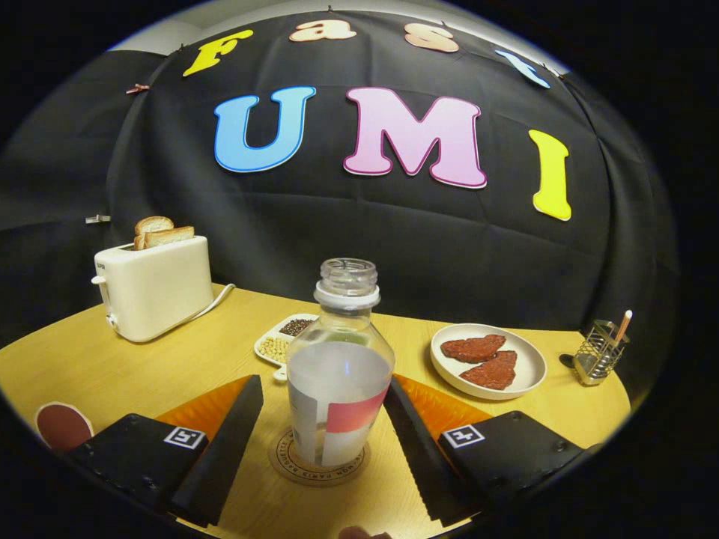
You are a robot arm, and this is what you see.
<question>Depth of the bottle seen at (338, 374) from the viewer? Measure in m. Answer in a sentence.</question>
<answer>I'd say 0.101m.</answer>
<question>Say the depth of the spot at pixel (377, 114). Measure in m. Tell me briefly.</question>
<answer>Looks like 0.479m.</answer>
<question>Say whether the spot at pixel (371, 349) is located less than 0.05m from the camera that shot this.</question>
<answer>no</answer>
<question>Depth reading at the square black-and-white marker seen at (185, 437)? Measure in m. Tell me briefly.</question>
<answer>Maybe 0.051m.</answer>
